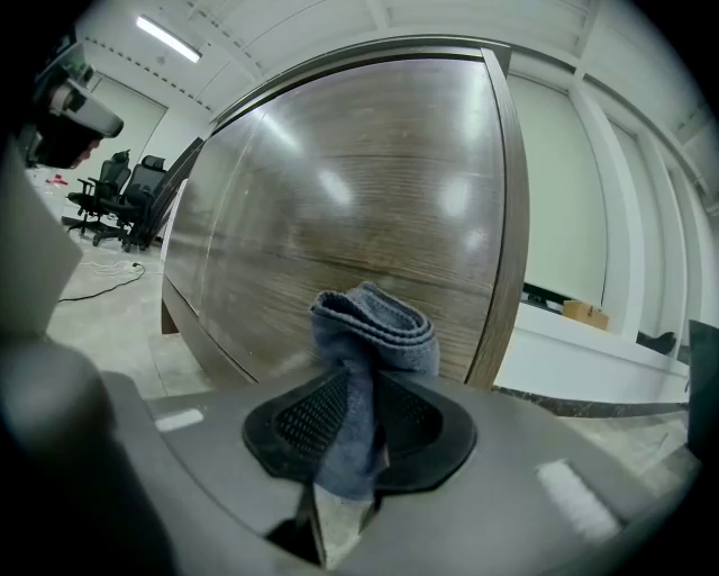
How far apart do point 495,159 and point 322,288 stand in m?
0.169

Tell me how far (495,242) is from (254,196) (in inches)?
9.98

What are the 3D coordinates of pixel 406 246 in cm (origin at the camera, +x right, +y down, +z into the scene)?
(2.7, -2.7, 11.0)

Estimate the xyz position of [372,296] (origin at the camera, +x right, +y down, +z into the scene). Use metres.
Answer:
(0.004, 0.007, 0.109)

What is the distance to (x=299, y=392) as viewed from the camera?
6.9 cm

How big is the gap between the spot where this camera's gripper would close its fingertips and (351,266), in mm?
70

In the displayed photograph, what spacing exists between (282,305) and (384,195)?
127 mm

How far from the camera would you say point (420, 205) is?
10.9 cm

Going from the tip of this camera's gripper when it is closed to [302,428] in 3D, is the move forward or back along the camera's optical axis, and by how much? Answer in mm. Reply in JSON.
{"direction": "back", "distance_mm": 43}

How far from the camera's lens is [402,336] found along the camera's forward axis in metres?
0.097

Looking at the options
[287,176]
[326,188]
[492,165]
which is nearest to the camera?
[492,165]

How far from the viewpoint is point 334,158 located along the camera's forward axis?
0.449 feet

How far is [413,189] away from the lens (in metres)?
0.111

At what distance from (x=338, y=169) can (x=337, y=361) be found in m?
0.158

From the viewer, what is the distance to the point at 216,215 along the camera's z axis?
0.696 feet

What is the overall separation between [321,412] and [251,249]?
176 mm

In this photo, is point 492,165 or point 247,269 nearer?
point 492,165

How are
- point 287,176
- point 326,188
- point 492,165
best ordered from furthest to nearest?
point 287,176 → point 326,188 → point 492,165

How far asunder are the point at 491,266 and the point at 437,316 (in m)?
0.047

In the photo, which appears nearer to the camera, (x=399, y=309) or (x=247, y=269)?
(x=399, y=309)

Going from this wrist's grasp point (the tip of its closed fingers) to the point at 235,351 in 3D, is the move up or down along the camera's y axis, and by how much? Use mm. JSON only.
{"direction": "down", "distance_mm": 26}

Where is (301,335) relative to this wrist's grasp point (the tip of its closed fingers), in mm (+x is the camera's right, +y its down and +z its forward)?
(-47, -12, 27)

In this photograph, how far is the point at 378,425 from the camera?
0.321 feet

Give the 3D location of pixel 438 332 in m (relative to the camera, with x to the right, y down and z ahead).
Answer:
(0.046, 0.029, 0.100)

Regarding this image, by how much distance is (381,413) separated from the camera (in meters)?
0.095

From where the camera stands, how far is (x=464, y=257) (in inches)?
3.84

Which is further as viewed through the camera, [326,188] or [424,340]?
[326,188]
